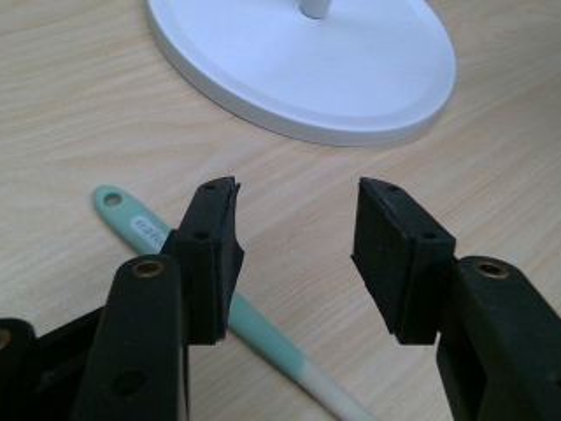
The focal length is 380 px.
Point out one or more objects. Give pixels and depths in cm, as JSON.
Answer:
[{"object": "mint-green basting brush", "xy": [242, 316], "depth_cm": 14.5}]

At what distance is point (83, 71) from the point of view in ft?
0.620

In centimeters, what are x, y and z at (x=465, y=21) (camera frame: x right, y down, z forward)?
(15.7, -16.0, 32.4)

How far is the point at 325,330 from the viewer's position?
157mm

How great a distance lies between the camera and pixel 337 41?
24.2cm

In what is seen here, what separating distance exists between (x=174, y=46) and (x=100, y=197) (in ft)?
0.311

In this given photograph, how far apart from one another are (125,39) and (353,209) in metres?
0.155

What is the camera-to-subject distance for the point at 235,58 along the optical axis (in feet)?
0.681

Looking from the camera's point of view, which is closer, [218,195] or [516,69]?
[218,195]

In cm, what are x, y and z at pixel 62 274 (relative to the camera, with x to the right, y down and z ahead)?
(-8.2, 2.4, 14.0)

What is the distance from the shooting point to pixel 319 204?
0.616 ft

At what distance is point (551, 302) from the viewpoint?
19.7 cm

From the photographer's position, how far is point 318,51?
231 millimetres

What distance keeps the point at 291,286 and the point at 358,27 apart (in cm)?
18.8

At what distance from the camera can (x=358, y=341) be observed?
6.24 inches

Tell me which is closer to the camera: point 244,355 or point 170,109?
point 244,355

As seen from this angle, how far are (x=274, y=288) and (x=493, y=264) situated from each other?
97 millimetres

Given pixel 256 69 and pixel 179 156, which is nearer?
pixel 179 156
